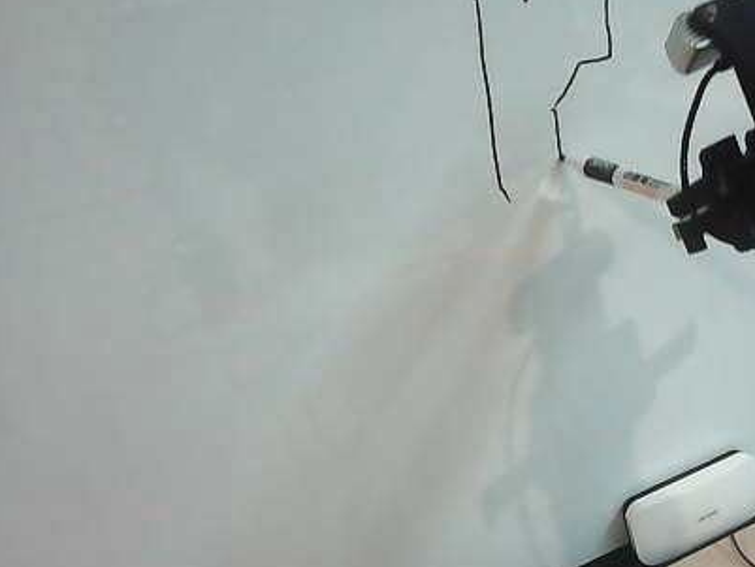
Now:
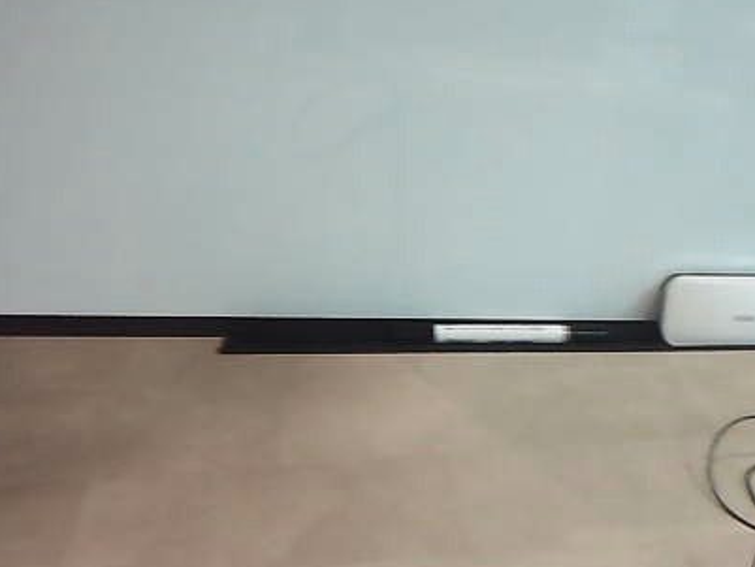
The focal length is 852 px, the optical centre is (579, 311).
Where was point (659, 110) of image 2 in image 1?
[557, 377]
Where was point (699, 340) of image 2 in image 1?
[674, 551]
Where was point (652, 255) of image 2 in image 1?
[601, 493]
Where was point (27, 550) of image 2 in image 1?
out of view
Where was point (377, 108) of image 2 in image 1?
[297, 497]
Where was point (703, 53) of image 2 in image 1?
[576, 315]
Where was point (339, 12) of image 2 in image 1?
[230, 438]
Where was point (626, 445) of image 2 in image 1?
hidden
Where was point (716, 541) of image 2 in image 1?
out of view
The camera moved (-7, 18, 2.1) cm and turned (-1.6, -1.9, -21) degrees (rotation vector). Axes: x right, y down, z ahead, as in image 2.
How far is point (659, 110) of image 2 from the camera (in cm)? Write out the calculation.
Match in image 1: (557, 377)
Lens distortion: small
Corrected for the turn = (557, 377) rotated by (1.6, 1.9, 21) degrees = (567, 346)
Shift in y = 346 - 110 = 236 px
Pixels from centre = 346 - 311 = 35 px
Depth = (focal length * move down - pixels from centre * move ahead) / shift = (852 * 18 - 35 * 2.1) / 236 = (15336 - 73.5) / 236 = 15262.5 / 236 = 64.7 cm
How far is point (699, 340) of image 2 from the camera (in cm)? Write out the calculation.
Match in image 1: (674, 551)
Lens distortion: small
Corrected for the turn = (674, 551) rotated by (1.6, 1.9, 21) degrees = (614, 550)
Shift in y = 550 - 340 = 210 px
Pixels from centre = 550 - 311 = 239 px
Depth = (focal length * move down - pixels from centre * move ahead) / shift = (852 * 18 - 239 * 2.1) / 210 = (15336 - 501.9) / 210 = 14834.1 / 210 = 70.6 cm
